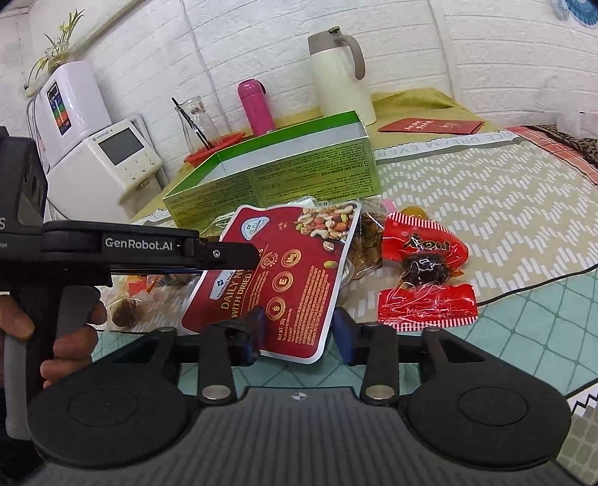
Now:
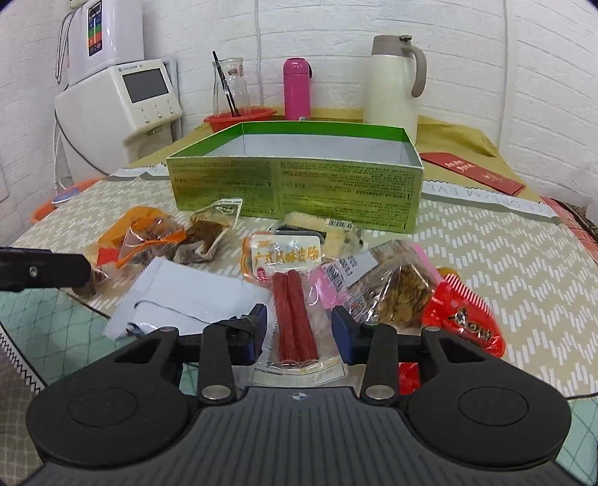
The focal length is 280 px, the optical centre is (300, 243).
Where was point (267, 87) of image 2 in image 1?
[230, 114]
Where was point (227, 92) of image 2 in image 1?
[196, 130]
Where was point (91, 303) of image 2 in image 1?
[133, 329]
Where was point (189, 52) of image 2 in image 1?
[151, 104]
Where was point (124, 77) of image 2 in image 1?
[100, 144]
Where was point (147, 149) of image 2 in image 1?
[141, 202]
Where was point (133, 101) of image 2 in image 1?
[115, 164]
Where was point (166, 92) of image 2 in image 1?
[142, 146]
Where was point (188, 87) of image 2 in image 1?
[160, 136]
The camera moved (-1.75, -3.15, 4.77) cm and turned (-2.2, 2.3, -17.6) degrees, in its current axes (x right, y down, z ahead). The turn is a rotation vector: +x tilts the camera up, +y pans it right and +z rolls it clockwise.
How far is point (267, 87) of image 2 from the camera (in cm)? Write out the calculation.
Match in image 1: (230, 114)
Lens distortion: too large to triangulate
Estimated depth: about 70.5 cm
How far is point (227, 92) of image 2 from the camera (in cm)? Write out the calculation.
Match in image 1: (196, 130)
Lens distortion: too large to triangulate
Estimated depth: about 61.0 cm
